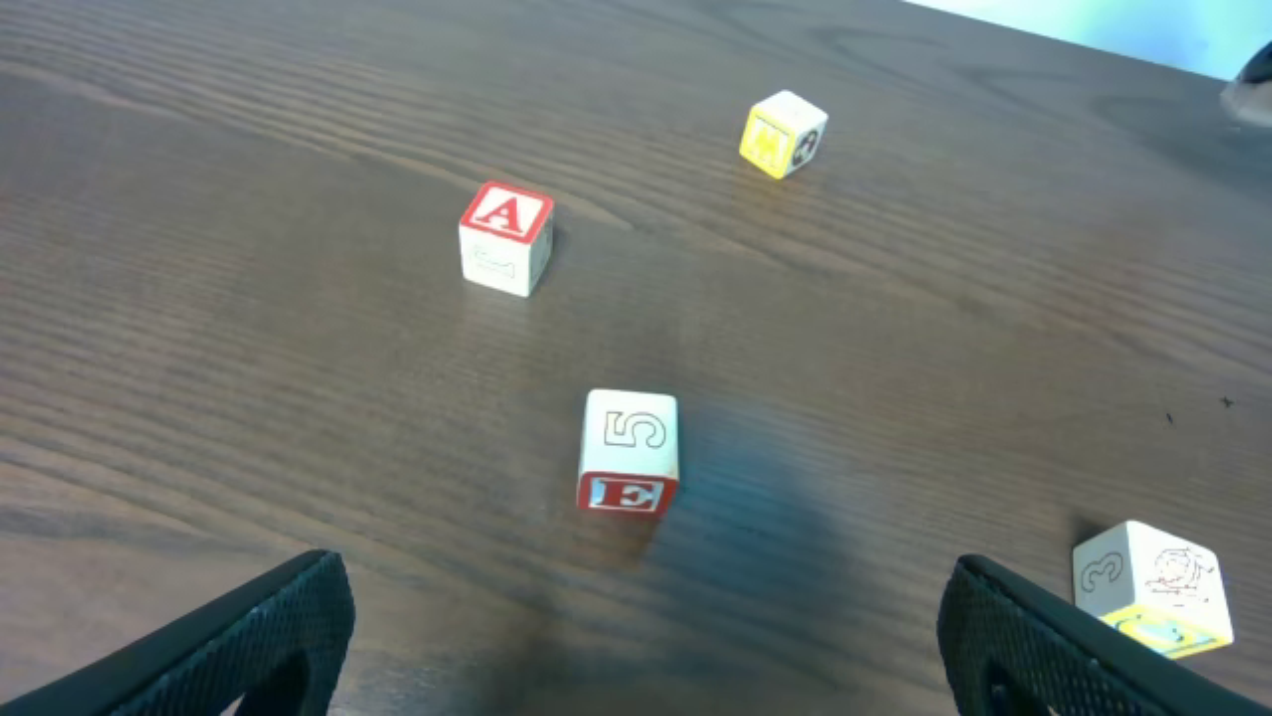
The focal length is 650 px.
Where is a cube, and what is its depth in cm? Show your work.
Location: (629, 460)
Opposite edges: (625, 512), (636, 393)
Size in pixels = √((636 − 625)² + (512 − 393)²) = 120 px
Physical size ≈ 3.9 cm
Depth = focal length × physical size / size in pixels = 650 × 3.9 / 120 = 21.1 cm
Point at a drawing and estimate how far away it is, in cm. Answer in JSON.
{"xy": [1106, 565], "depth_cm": 21.7}
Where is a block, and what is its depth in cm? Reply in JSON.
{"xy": [1145, 575], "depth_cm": 20.4}
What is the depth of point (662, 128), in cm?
36.0
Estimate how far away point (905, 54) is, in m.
0.462
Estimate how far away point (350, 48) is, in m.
0.360
